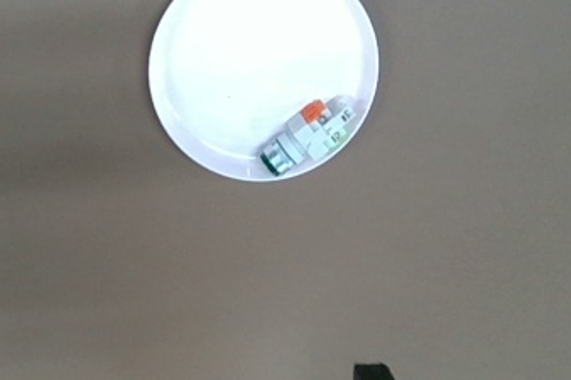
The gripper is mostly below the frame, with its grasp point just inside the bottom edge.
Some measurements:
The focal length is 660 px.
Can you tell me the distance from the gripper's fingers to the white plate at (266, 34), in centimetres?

Roughly 39.5 cm.

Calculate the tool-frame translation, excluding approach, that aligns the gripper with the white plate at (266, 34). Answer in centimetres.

6.3 cm right and 10.1 cm up.

